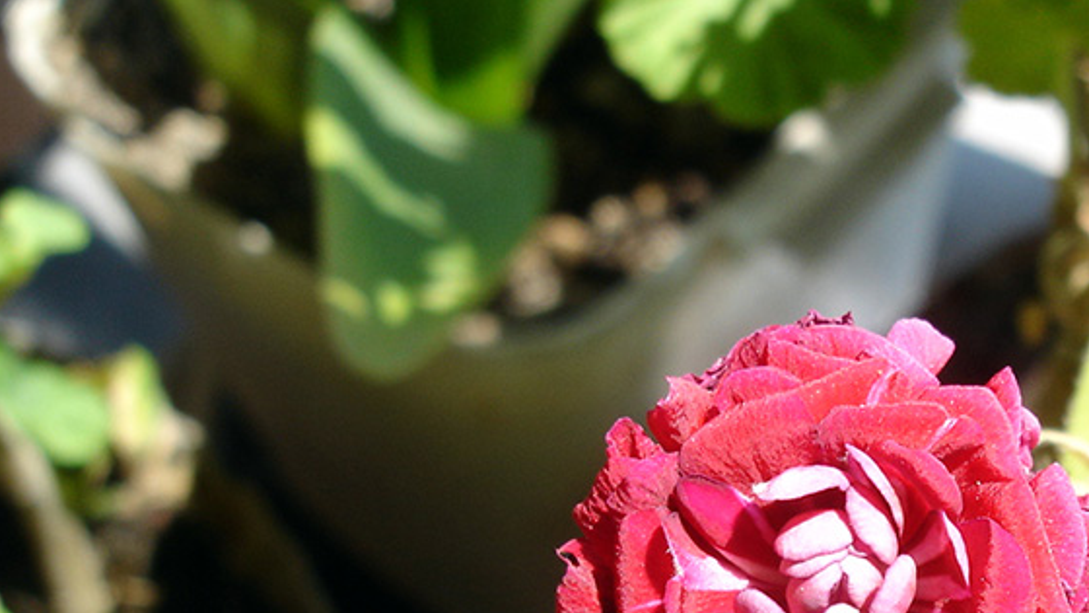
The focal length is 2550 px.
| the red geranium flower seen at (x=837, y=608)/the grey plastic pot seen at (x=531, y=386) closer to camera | The red geranium flower. |
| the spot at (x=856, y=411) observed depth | 25.4 cm. |
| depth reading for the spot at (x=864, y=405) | 25.5 cm. |
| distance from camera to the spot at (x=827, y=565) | 25.7 cm. |
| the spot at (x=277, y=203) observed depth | 47.2 cm. |
